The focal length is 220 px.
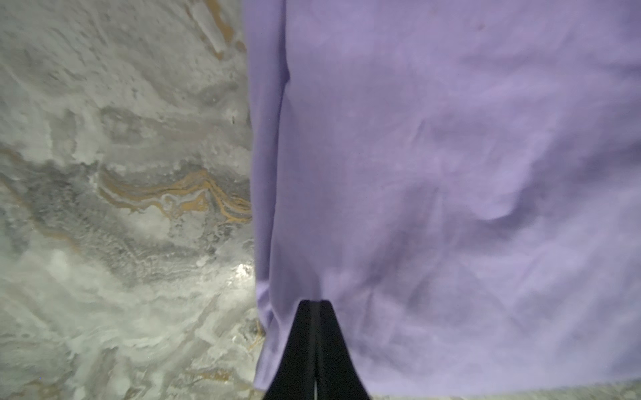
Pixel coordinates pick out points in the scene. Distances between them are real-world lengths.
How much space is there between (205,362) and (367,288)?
0.332 feet

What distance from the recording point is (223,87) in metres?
0.099

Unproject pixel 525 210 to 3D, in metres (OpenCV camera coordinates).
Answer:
(0.084, 0.008, 0.089)

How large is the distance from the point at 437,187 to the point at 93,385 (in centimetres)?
21.1

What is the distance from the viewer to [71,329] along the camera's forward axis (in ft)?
0.398

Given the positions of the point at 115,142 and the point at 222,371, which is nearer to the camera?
the point at 115,142

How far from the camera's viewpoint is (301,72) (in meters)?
0.094

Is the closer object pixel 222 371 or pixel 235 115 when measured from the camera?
pixel 235 115

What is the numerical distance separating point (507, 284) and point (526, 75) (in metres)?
0.079

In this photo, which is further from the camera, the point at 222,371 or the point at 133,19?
the point at 222,371

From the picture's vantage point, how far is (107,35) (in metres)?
0.094

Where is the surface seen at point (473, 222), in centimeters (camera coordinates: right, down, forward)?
(6.6, 1.3, 9.3)

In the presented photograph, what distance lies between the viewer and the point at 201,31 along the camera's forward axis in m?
0.095

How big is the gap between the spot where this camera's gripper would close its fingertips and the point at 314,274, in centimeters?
1.9

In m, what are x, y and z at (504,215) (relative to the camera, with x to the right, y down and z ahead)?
(0.077, 0.010, 0.091)

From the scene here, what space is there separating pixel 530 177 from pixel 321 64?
93 millimetres

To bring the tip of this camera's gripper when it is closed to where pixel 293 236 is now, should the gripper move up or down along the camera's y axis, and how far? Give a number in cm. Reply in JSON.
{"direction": "up", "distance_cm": 2.9}

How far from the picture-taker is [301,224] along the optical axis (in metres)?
0.107

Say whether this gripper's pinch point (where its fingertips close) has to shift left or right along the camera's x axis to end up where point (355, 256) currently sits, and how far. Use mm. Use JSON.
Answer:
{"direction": "right", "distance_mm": 19}

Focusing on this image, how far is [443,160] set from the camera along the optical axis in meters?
0.090

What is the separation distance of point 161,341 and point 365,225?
0.417 ft

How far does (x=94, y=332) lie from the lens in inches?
4.80

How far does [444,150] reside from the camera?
0.089 metres

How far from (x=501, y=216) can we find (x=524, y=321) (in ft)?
0.160

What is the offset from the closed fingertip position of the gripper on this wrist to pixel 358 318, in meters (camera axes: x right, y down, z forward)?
(0.022, 0.012, 0.021)
